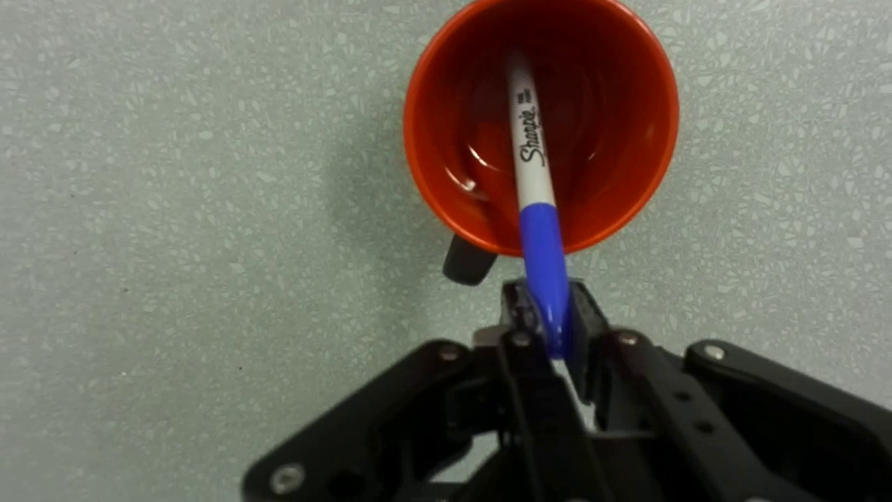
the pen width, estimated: 0.5 inches
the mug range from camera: 7.8 inches
